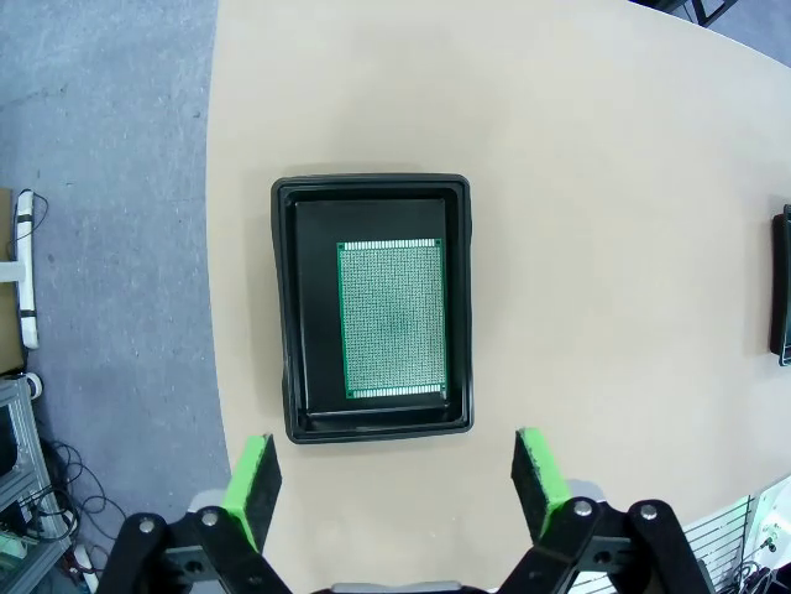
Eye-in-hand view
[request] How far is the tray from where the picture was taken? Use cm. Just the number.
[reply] 33.1
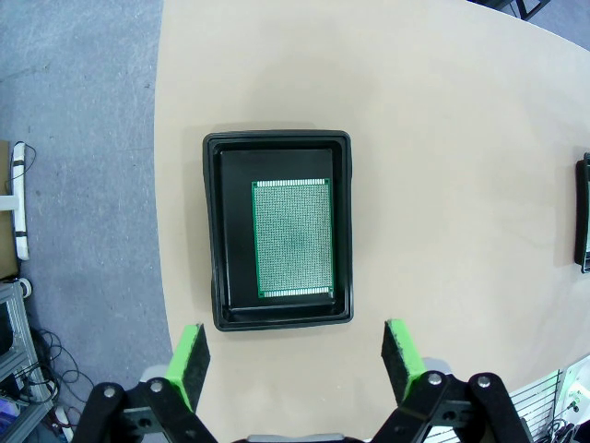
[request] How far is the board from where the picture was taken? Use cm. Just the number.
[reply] 33.8
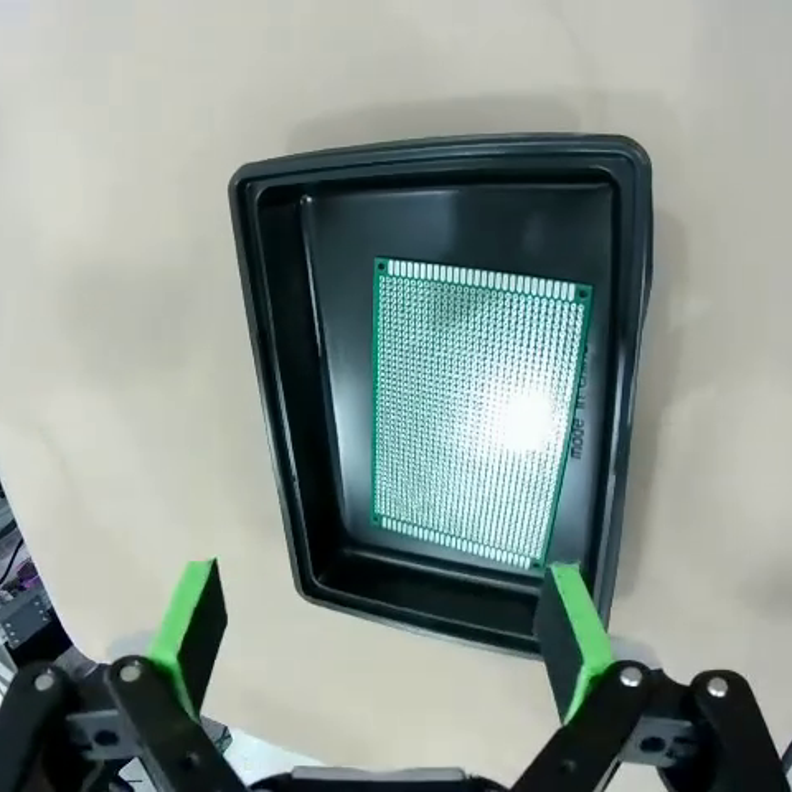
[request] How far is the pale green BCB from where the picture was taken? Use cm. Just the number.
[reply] 22.0
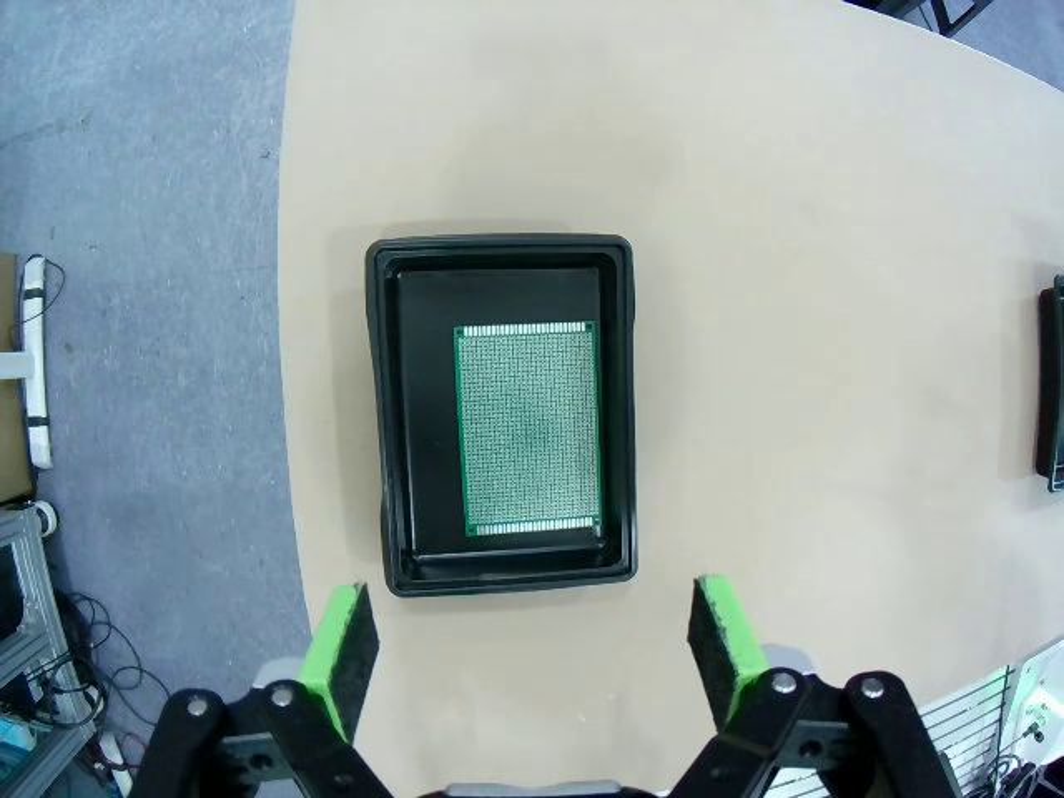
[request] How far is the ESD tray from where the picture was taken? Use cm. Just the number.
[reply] 29.9
